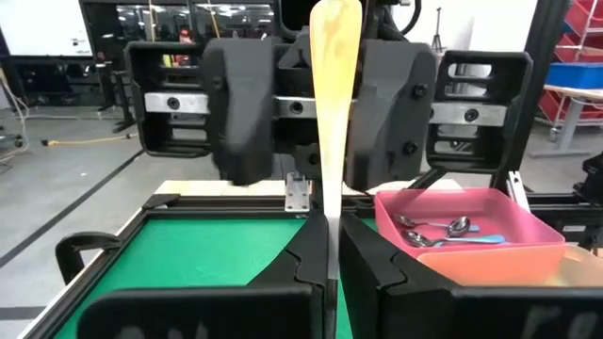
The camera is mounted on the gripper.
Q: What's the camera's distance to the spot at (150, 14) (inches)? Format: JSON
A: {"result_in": 161}
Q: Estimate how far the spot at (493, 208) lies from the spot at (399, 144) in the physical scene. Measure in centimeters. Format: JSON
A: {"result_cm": 58}
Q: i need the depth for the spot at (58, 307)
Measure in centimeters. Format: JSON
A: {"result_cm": 40}
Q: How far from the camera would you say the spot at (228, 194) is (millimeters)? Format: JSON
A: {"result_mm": 693}
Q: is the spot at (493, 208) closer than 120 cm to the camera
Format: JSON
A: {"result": true}
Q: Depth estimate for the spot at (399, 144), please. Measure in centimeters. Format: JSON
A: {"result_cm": 13}
